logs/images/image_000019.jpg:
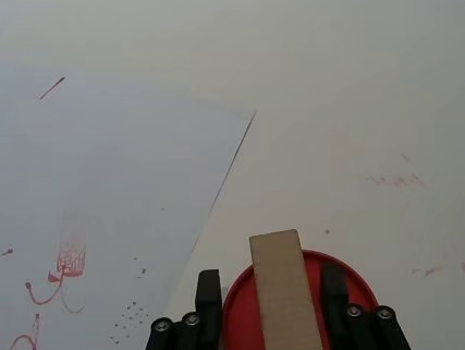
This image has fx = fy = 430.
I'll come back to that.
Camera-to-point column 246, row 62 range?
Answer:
Approximately 0.291 metres.
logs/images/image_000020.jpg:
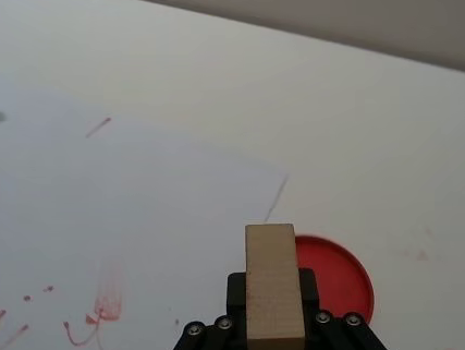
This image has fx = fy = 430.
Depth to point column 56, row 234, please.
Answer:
Approximately 0.240 metres.
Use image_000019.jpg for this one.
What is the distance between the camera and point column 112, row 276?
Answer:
Approximately 0.196 metres.
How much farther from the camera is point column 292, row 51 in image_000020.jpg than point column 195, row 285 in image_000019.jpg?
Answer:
0.163 metres.
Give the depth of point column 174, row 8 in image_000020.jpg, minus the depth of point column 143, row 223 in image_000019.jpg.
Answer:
0.184 metres.
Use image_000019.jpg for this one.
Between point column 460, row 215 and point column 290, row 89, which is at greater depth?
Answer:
Point column 290, row 89.
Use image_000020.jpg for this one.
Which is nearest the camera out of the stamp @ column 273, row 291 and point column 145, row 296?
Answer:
The stamp @ column 273, row 291.
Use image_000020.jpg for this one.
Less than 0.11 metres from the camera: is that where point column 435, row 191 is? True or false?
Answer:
False.
